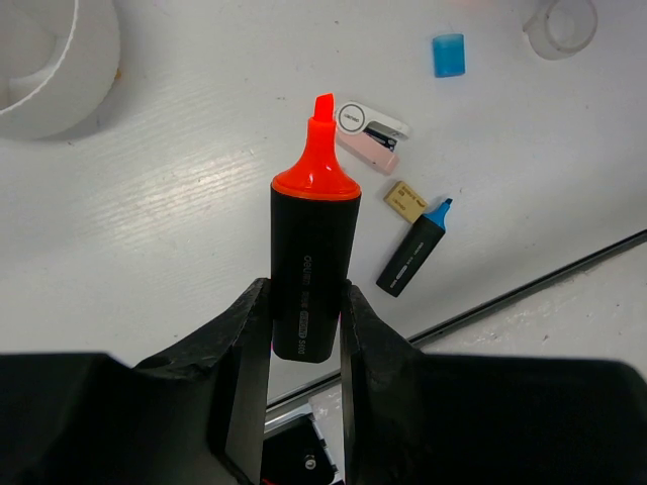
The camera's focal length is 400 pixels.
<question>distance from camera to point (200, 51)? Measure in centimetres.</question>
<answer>31.0 centimetres</answer>
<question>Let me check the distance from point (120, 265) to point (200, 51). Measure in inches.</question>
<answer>7.2 inches</answer>
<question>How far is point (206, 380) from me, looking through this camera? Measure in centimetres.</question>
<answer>6.0 centimetres</answer>
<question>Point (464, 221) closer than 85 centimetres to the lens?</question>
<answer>yes</answer>
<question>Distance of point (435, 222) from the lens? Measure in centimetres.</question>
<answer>34.5 centimetres</answer>
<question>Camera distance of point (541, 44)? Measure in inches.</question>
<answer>13.5 inches</answer>
